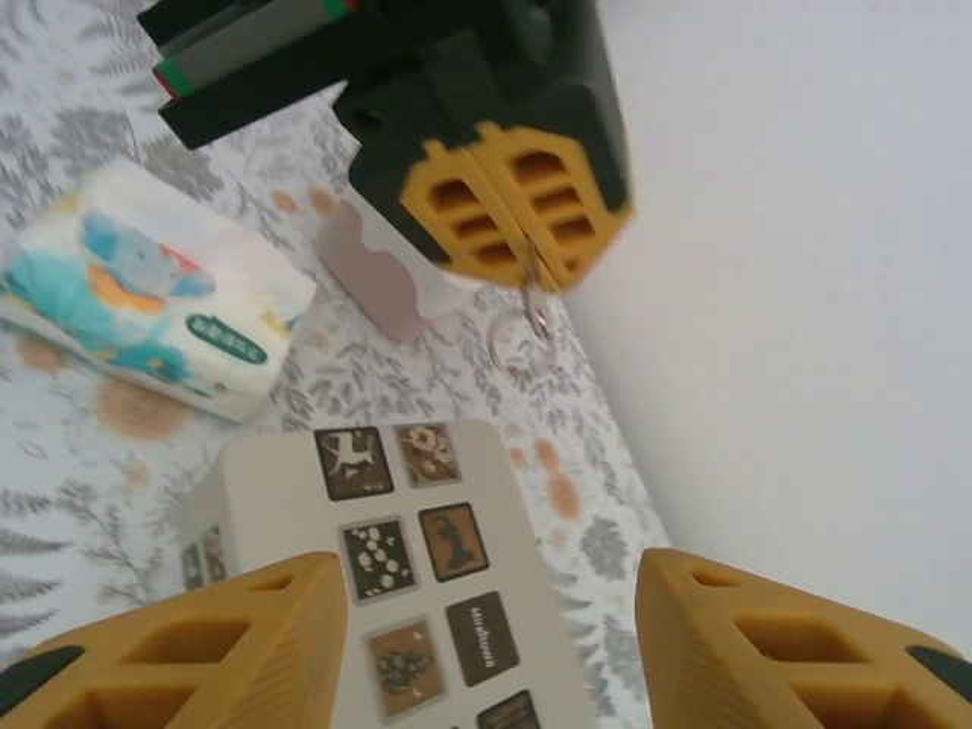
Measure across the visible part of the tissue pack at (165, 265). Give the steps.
True size ≈ 10.8 cm
Edge pixels: (112, 372), (197, 202)
Size in the image = √((197 - 112)² + (372 - 202)²) = 190 px
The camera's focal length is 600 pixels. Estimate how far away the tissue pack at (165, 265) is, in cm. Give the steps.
Depth = focal length × true size / size in the image = 600 × 10.8 / 190 = 34.1 cm
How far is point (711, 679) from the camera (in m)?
0.066
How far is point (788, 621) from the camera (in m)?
0.072
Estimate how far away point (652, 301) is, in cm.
65.8
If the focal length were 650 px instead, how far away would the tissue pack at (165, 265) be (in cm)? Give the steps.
Depth = focal length × true size / size in the image = 650 × 10.8 / 190 = 36.9 cm
